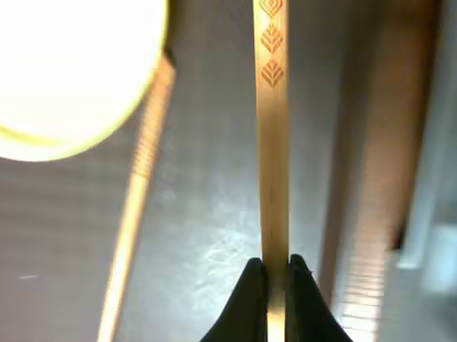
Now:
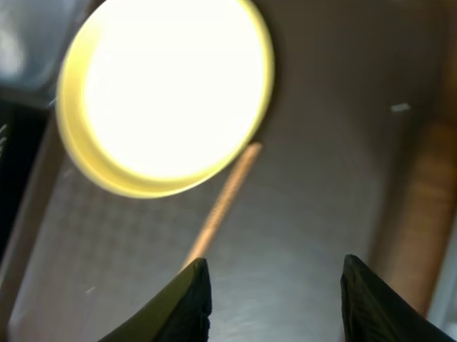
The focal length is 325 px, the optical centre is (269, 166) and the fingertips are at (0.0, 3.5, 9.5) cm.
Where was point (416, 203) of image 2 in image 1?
[380, 97]
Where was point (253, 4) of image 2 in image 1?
out of view
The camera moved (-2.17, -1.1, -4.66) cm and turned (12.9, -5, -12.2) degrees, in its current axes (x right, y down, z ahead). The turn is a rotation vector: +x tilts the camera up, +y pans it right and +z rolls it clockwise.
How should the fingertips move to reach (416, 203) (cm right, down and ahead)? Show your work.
In image 1: (380, 97)
Lens distortion: small
With the camera's turn undone = (380, 97) rotated by (-12.9, 5, 12.2) degrees = (415, 198)
Parallax in y = 198 - 203 = -5 px, too small to triangulate
Estimated depth ≈ 22.4 cm
Right of the camera = (x - centre x) × depth / focal length = (416 - 269) × 22.4 / 325 = 10.1 cm
Down from the camera = (y - centre y) × depth / focal length = (203 - 166) × 22.4 / 325 = 2.6 cm
Offset = (right, down, depth) - fingertips = (10.1, 2.6, 22.4) - (0.0, 3.5, 9.5) = (10.1, -0.9, 12.9) cm
Between the fingers? no
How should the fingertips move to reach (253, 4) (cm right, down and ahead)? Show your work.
In image 1: out of view, so can't triangulate
Estimated depth ≈ 27.0 cm
Right of the camera = (x - centre x) × depth / focal length = (253 - 269) × 27.0 / 325 = -1.3 cm
Down from the camera = (y - centre y) × depth / focal length = (4 - 166) × 27.0 / 325 = -13.5 cm
Offset = (right, down, depth) - fingertips = (-1.3, -13.5, 27.0) - (0.0, 3.5, 9.5) = (-1.3, -17.0, 17.5) cm
Between the fingers? no
